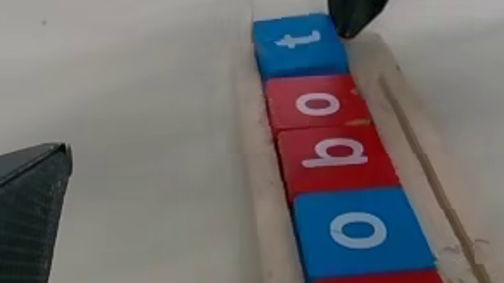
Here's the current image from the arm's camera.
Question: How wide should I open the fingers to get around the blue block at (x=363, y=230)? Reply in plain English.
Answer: A grasp on the blue block at (x=363, y=230) requires a jaw opening of about 3.3cm.

